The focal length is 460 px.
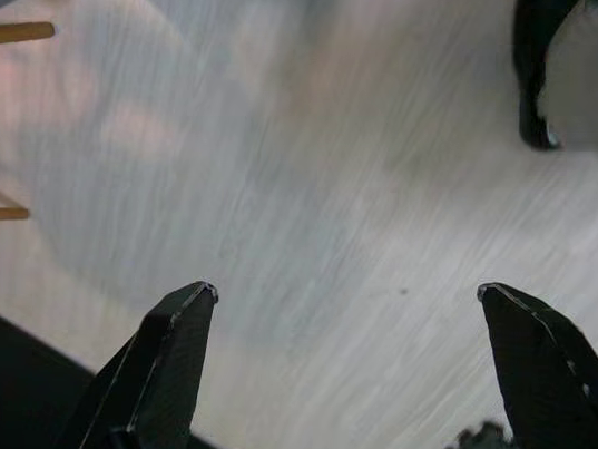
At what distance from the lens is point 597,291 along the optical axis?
61.3 cm

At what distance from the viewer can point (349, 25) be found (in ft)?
1.887

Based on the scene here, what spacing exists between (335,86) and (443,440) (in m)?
0.632

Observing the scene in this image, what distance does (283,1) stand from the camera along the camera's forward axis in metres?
0.592

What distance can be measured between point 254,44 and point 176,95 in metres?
0.153

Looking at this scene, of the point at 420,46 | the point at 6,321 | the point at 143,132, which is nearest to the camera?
the point at 420,46

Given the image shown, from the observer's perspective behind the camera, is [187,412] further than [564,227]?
No

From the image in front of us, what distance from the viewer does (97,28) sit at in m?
0.698

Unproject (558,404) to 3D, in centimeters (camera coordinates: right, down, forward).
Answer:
(4.4, 3.1, 7.5)

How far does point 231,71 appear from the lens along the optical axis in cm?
64.9

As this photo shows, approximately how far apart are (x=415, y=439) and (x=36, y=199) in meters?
0.827

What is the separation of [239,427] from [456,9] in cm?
83.4

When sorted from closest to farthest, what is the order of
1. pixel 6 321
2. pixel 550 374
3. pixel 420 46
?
pixel 550 374 → pixel 420 46 → pixel 6 321

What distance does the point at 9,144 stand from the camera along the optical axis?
834 millimetres

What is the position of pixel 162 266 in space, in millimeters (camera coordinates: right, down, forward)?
(-248, 77, 837)

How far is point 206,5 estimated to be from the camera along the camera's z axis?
2.059ft

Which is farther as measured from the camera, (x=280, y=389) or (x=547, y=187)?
(x=280, y=389)

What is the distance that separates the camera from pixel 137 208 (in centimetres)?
80.6

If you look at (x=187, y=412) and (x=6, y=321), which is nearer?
(x=187, y=412)

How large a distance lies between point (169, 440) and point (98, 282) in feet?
2.920

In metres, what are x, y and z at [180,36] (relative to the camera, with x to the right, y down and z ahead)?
(-0.166, -0.266, 0.659)

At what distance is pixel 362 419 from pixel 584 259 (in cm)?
47.7

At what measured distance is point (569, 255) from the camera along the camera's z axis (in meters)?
0.603
